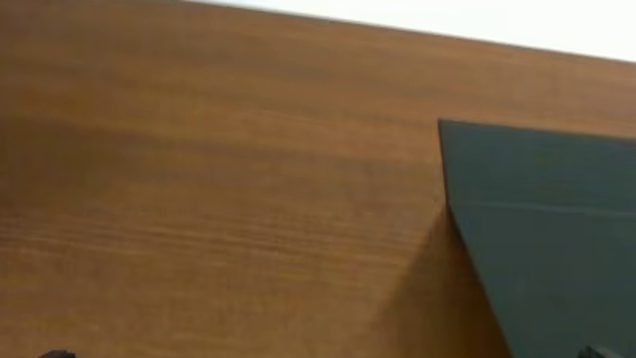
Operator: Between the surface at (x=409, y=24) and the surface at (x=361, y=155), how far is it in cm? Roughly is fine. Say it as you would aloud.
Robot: fifteen centimetres
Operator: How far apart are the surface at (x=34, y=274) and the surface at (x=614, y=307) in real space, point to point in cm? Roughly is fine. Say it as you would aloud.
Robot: thirty-six centimetres
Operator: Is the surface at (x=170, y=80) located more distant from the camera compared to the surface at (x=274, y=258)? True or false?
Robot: true
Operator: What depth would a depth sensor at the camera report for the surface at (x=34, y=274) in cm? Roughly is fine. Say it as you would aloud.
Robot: thirty-three centimetres
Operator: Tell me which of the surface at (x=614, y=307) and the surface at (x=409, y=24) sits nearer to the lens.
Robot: the surface at (x=614, y=307)
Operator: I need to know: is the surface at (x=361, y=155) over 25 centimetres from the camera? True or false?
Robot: true
